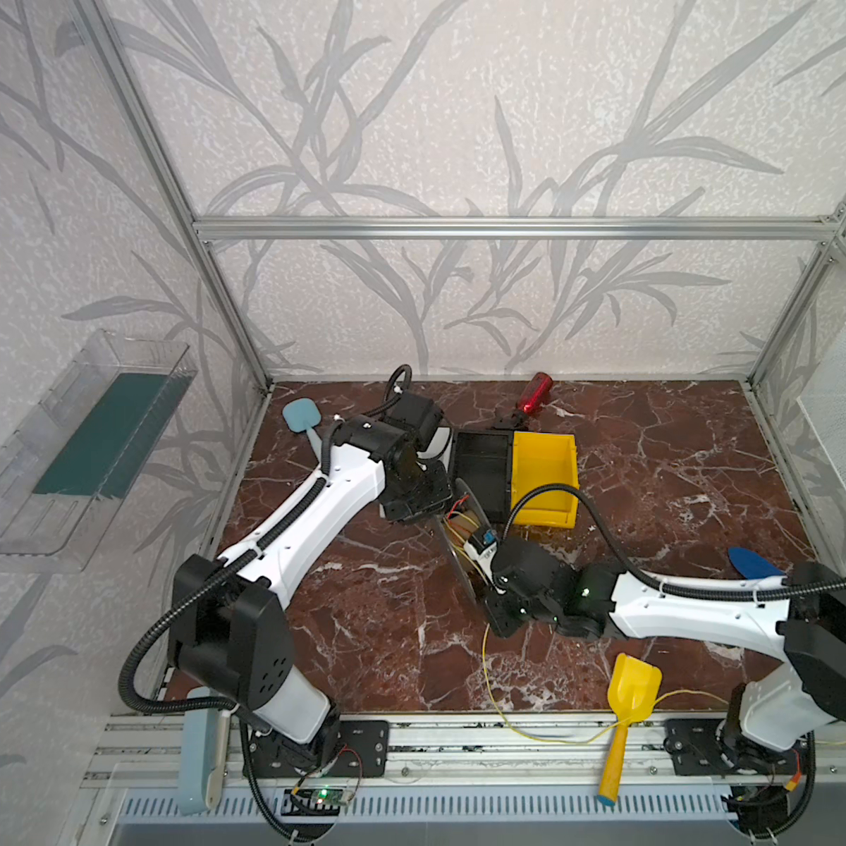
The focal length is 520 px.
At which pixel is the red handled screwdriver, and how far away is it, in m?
(538, 389), 1.168 m
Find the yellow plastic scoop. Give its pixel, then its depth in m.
(634, 682), 0.804 m
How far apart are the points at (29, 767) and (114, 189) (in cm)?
80.2
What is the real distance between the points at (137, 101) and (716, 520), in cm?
120.7
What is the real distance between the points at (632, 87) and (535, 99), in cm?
15.3
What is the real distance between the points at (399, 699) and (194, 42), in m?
1.03
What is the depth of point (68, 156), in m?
0.71
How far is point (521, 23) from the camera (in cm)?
74.5
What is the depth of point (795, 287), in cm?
108.1
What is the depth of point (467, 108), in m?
0.84
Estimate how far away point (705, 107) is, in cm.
83.8
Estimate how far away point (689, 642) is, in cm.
85.7
